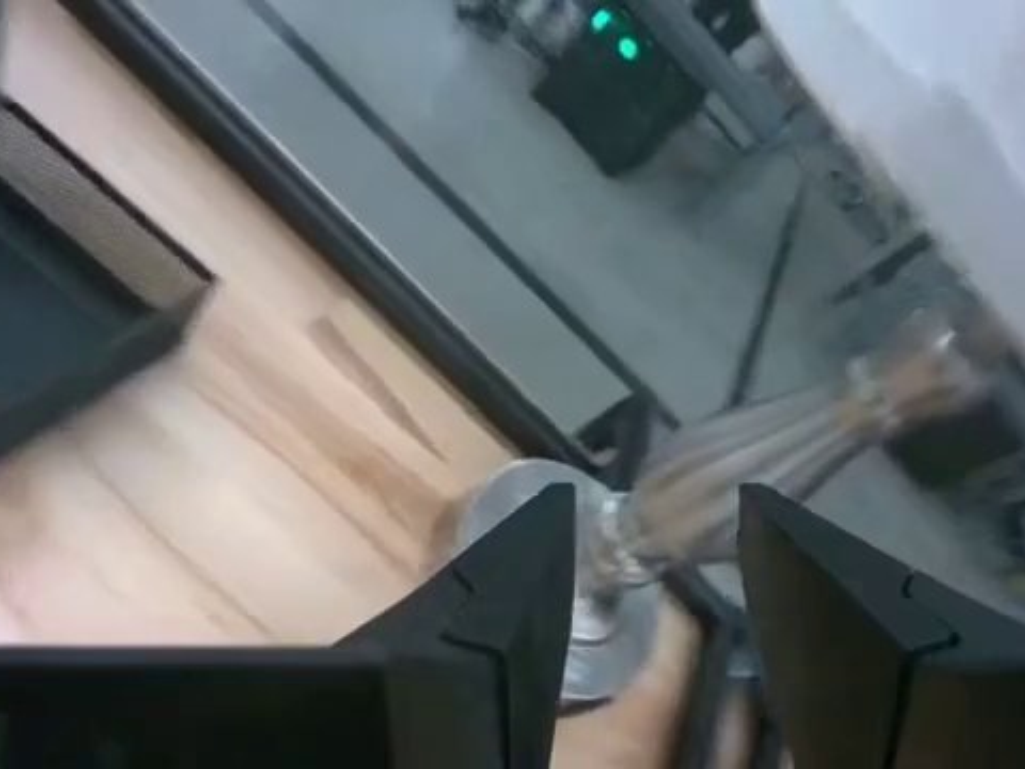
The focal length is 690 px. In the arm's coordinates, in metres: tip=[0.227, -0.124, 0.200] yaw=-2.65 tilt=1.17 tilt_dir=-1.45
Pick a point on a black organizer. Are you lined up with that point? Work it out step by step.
Black organizer: at (56, 289)
Going straight down, the gripper lands at: (207, 736)
Gap right in the image: about -0.111 m
Gap up in the image: about 0.158 m
Image right, in the arm's axes = (cos(yaw), sin(yaw)) = (cos(-2.65), sin(-2.65)) = (-0.882, -0.472)
Image up, in the arm's axes = (-sin(yaw), cos(yaw)) = (0.472, -0.882)
Move = gap right * image right + gap up * image up = -0.111 * (-0.882, -0.472) + 0.158 * (0.472, -0.882) = (0.172, -0.087) m
Goal = tip + move = (0.227, -0.124) + (0.172, -0.087) = (0.399, -0.211) m
Distance to move = sqrt(0.172^2 + (-0.087)^2) = 0.193 m
Lined up (within 0.02 m)? 0.193 >= 0.02, so no
